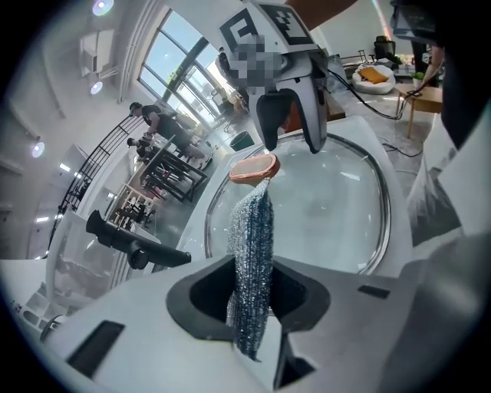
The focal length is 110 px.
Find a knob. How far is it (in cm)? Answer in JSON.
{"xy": [254, 168], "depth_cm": 12.4}
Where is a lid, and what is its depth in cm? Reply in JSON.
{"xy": [337, 206], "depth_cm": 11.2}
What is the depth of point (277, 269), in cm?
7.4
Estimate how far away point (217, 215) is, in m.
0.232
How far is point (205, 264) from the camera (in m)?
0.075
